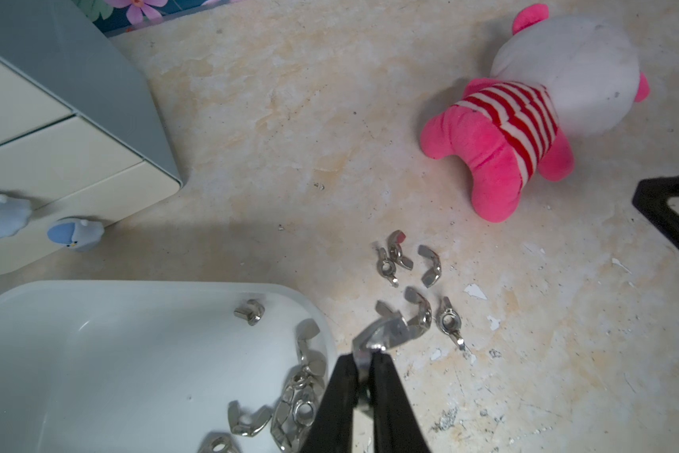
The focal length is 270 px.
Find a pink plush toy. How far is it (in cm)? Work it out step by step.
Location: (564, 86)
Edge pixels: (469, 167), (611, 26)
Size in the image = √((611 - 469)² + (167 - 26)²) = 200 px
True size ≈ 16.0 cm
Depth = focal length · true size / size in the image = 270 · 16.0 / 200 = 21.6 cm
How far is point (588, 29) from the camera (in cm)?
22.5
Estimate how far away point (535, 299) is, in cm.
24.2
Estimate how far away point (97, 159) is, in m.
0.19
